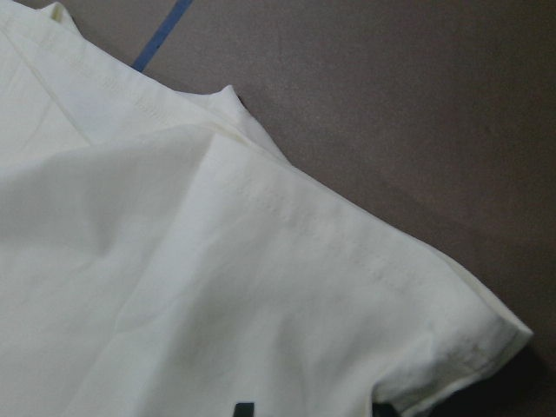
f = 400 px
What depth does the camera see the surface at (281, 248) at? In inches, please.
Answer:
roughly 6.8 inches
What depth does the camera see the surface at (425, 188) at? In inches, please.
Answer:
roughly 6.8 inches
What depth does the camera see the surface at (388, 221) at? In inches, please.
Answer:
roughly 6.9 inches
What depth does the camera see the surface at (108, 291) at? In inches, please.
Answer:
roughly 8.1 inches
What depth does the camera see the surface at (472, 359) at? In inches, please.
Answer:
roughly 5.6 inches
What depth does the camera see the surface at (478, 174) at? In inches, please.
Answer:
roughly 6.6 inches
